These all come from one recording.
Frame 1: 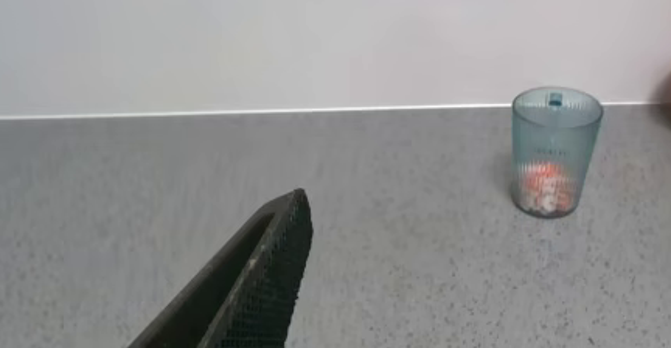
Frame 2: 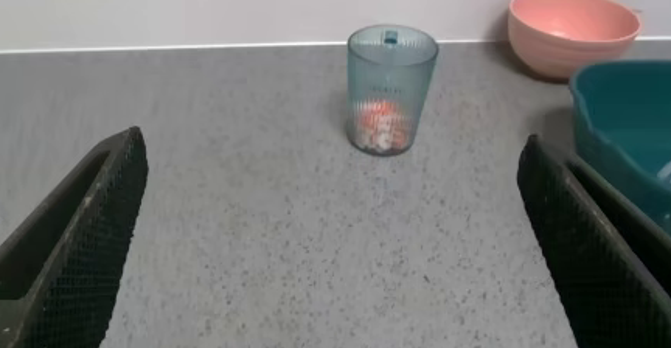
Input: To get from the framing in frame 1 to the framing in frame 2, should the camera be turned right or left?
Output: right
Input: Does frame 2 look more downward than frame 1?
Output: yes
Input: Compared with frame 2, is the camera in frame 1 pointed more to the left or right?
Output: left
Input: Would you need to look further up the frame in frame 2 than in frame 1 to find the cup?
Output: yes
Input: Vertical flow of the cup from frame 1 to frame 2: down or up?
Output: up
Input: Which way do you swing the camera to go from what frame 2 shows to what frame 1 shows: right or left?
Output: left
